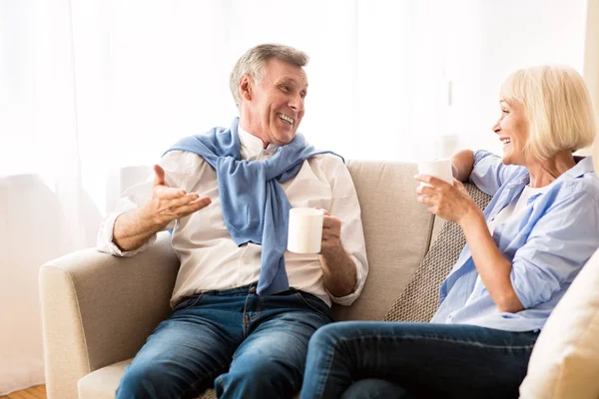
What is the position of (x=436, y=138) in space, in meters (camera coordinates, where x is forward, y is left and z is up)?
(3.98, -0.78, 0.35)

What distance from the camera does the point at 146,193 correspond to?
212 cm

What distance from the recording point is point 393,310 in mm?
2082

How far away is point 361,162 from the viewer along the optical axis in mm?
2318

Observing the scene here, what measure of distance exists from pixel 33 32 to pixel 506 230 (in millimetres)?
1710

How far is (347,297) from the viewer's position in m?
2.11

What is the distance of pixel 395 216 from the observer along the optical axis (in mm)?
2211

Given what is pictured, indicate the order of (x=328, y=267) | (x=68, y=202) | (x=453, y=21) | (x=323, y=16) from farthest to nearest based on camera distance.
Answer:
(x=453, y=21), (x=323, y=16), (x=68, y=202), (x=328, y=267)

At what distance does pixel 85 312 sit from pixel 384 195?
0.98 m

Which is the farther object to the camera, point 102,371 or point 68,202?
point 68,202

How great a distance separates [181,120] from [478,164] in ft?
4.19

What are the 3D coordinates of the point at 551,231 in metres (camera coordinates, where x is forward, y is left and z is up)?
(1.59, -0.58, -0.07)

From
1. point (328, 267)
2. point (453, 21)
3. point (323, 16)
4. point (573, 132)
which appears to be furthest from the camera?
point (453, 21)

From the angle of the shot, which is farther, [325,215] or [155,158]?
[155,158]

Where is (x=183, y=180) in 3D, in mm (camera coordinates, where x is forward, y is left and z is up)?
(2150, 359, 60)

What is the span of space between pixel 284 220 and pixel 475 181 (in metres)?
0.60

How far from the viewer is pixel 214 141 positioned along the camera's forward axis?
228 cm

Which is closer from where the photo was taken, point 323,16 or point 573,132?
point 573,132

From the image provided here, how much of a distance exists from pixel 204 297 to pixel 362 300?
50 cm

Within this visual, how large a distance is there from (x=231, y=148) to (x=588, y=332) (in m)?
1.24

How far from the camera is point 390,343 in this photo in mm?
1510

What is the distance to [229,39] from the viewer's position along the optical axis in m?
3.03

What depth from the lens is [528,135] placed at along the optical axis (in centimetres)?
176
